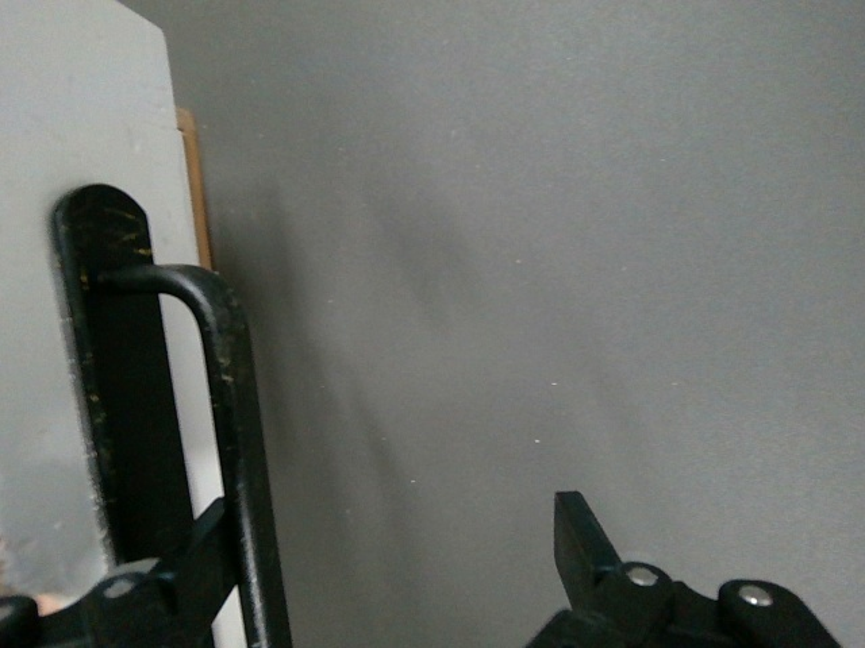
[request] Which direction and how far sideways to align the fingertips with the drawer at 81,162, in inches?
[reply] left 3.6 in
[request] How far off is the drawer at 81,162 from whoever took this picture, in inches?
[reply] about 5.9 in
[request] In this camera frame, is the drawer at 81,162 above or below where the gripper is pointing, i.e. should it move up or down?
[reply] up
